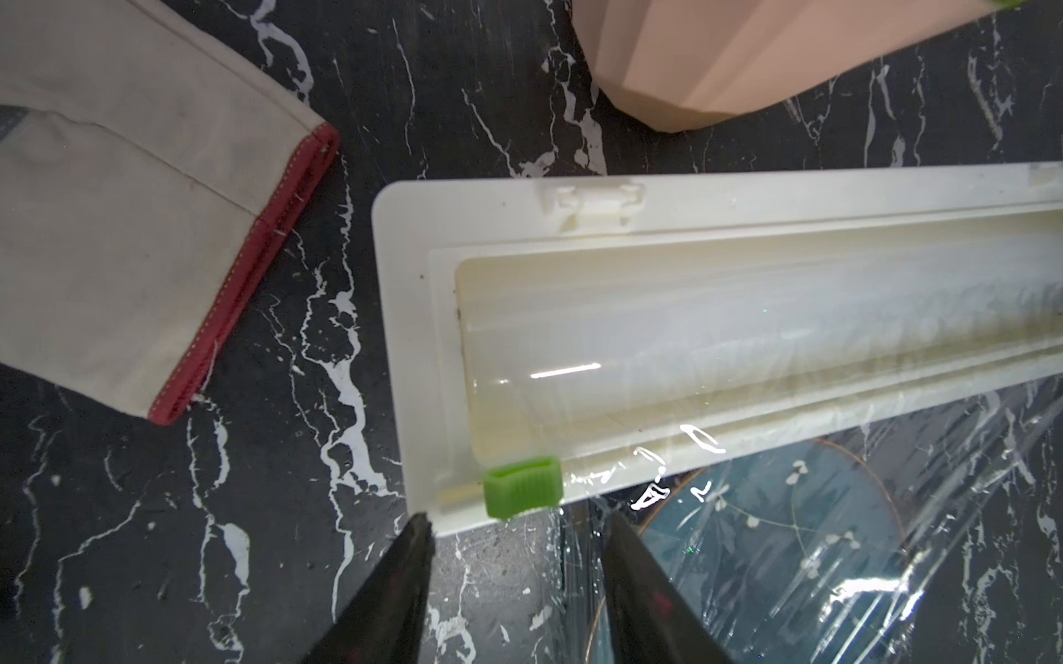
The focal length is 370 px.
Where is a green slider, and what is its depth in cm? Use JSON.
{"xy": [523, 485], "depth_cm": 9.8}
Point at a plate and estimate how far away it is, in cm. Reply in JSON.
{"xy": [777, 517], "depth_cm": 23.0}
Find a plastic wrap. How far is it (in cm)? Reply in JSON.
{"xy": [853, 565], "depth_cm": 25.2}
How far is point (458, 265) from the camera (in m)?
0.100
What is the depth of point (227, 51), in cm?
13.9
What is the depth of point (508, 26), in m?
0.174
